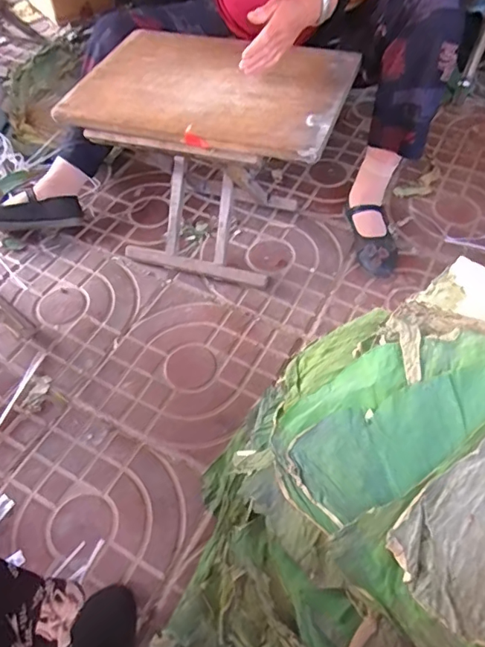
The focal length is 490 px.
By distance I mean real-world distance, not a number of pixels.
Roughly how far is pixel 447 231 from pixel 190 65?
2.081ft

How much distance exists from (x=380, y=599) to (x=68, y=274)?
33.01 inches

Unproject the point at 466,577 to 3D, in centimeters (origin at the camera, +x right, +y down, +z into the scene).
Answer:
(19.6, 22.2, 43.3)

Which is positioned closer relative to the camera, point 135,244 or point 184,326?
point 184,326

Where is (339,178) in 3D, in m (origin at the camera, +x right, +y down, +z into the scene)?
(0.235, -0.350, 1.196)

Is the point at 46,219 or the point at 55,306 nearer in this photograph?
the point at 55,306

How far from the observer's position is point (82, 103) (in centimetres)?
83.7

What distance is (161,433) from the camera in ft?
2.688

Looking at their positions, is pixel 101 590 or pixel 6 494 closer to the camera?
pixel 101 590

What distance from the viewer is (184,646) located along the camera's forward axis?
629mm

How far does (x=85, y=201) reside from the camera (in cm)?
116.0

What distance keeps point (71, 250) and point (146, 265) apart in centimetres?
18.1

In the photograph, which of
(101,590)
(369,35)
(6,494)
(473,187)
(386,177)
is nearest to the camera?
(101,590)

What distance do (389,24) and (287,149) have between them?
11.62 inches

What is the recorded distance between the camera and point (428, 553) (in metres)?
0.446

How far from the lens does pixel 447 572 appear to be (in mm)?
435

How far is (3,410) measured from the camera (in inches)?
33.82

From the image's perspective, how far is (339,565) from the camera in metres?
0.460

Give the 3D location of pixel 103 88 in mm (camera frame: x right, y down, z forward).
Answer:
(-245, -413, 868)

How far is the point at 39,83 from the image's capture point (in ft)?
4.250

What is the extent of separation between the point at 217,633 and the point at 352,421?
0.345 metres

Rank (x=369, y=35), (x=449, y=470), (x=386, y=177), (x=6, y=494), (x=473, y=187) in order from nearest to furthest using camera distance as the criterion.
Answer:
(x=449, y=470)
(x=6, y=494)
(x=369, y=35)
(x=386, y=177)
(x=473, y=187)

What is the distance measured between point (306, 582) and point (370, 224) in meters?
0.749
